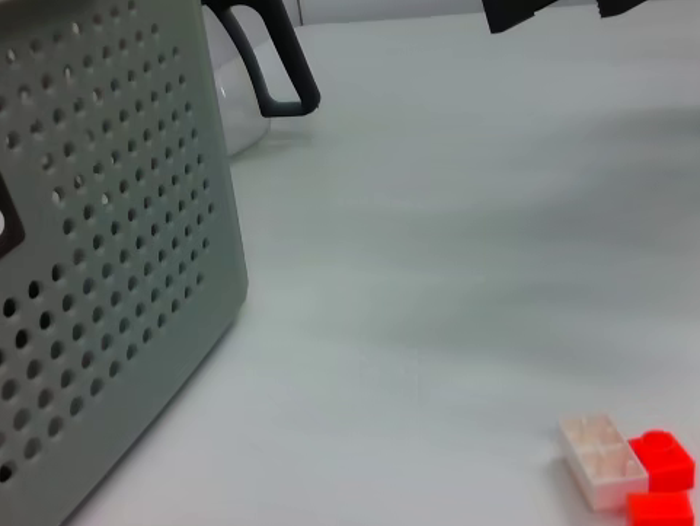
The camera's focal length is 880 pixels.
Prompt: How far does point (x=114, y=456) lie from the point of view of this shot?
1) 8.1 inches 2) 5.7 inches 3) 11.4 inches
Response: 3

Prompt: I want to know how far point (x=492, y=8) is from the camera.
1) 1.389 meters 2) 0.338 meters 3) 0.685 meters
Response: 2

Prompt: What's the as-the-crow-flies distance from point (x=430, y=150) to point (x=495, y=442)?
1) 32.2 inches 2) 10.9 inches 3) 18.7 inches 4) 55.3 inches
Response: 2

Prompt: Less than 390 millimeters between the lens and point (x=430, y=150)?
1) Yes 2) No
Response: 2

